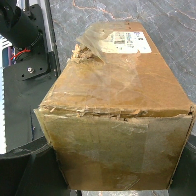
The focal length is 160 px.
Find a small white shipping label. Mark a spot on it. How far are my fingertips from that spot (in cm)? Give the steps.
Where the fingertips would meet: pixel (119, 120), depth ≈ 14.9 cm
Small white shipping label: pixel (130, 42), depth ≈ 15.7 cm
Forward = object depth - fingertip depth = 15.7 - 14.9 = 0.8 cm
Right of the fingertips ≈ 1.1 cm
Down from the fingertips ≈ -7.6 cm
Distance = sqrt(forward^2 + right^2 + down^2) = sqrt(0.8^2 + 1.1^2 + (-7.6)^2) = 7.7 cm
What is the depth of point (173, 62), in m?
0.284
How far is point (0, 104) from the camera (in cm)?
31.6
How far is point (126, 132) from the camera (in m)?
0.075
